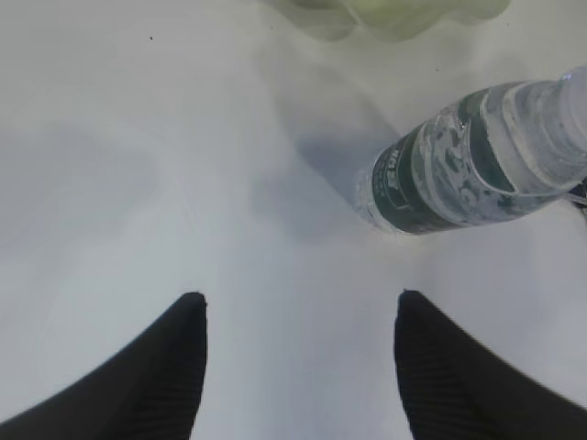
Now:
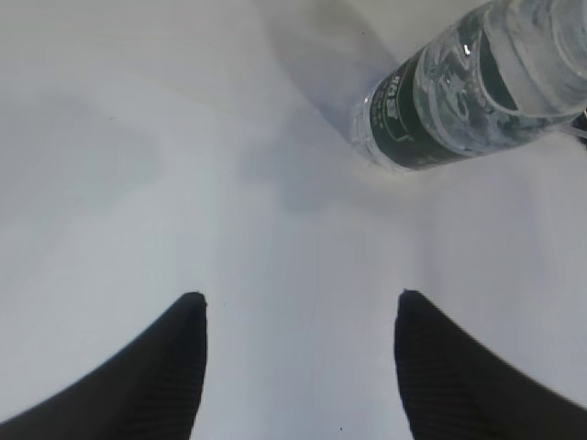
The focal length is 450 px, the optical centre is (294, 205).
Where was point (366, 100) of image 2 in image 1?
[369, 167]
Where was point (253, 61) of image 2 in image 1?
[261, 130]
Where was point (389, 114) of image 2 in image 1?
[389, 184]
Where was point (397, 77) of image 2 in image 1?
[396, 151]
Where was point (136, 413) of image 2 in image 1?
on the gripper
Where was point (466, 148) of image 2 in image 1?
[463, 220]
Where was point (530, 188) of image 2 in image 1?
[528, 253]
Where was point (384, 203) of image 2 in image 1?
[385, 267]
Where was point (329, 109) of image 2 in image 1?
[332, 175]
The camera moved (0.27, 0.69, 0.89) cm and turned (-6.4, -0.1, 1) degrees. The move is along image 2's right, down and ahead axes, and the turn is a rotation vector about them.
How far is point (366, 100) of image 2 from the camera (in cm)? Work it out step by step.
Match in image 1: (369, 167)
Lens distortion: small
Corrected for the turn = (369, 167) rotated by (6.4, 0.1, -1) degrees = (370, 114)
Disparity in y = 114 - 100 = 14 px
Pixels from centre = 114 - 205 = -91 px
Depth = (focal length · move down - pixels from centre · move ahead) / disparity = (450 · 0.69 - (-91) · 0.89) / 14 = (310.5 - (-80.99)) / 14 = 391.49 / 14 = 28.0 cm
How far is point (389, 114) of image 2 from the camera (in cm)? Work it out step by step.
Match in image 1: (389, 184)
Lens distortion: small
Corrected for the turn = (389, 184) rotated by (6.4, 0.1, -1) degrees = (390, 131)
Disparity in y = 131 - 114 = 17 px
Pixels from centre = 131 - 205 = -74 px
Depth = (focal length · move down - pixels from centre · move ahead) / disparity = (450 · 0.69 - (-74) · 0.89) / 17 = (310.5 - (-65.86)) / 17 = 376.36 / 17 = 22.1 cm
